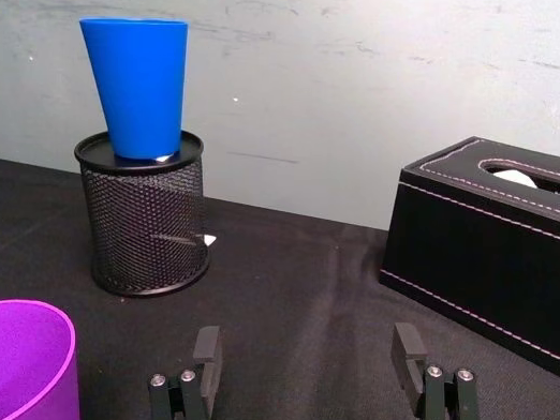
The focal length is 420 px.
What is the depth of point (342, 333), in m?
0.276
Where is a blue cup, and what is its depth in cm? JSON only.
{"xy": [137, 57], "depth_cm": 23.9}
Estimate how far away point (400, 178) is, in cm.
29.1
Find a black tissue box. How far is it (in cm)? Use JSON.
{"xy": [516, 260], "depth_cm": 25.3}
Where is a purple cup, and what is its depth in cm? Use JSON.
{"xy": [5, 392], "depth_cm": 17.4}
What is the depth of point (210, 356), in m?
0.147
